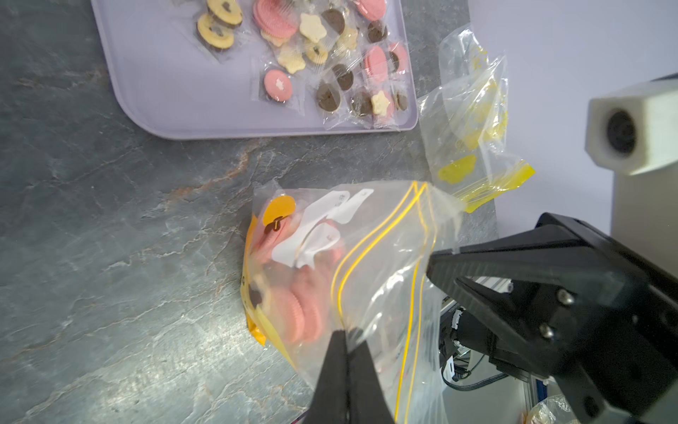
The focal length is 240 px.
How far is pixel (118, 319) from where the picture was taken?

Approx. 181 mm

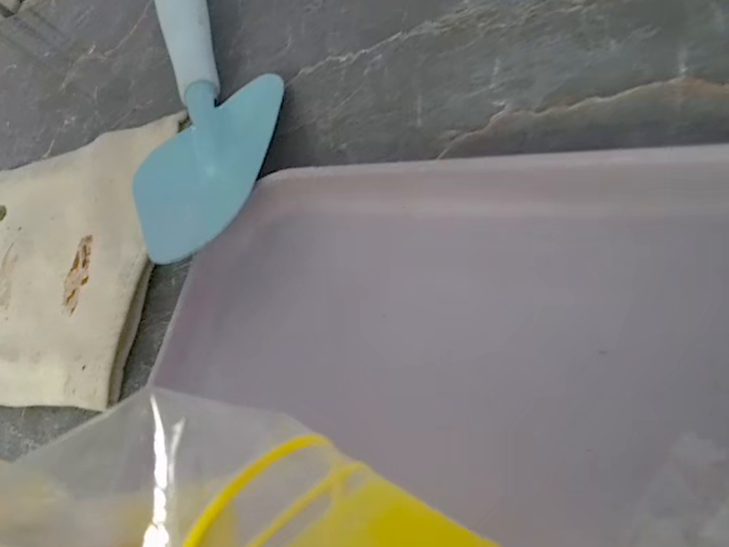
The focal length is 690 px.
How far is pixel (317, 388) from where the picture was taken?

Approx. 201 mm

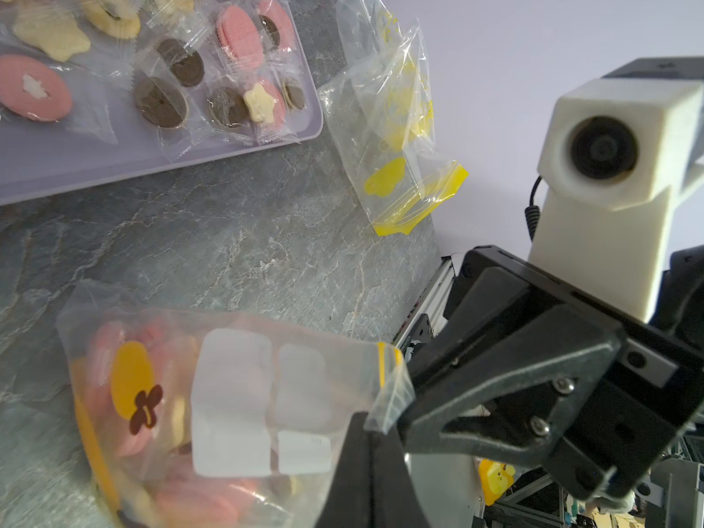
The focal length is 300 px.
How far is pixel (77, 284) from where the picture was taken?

Approx. 180 mm

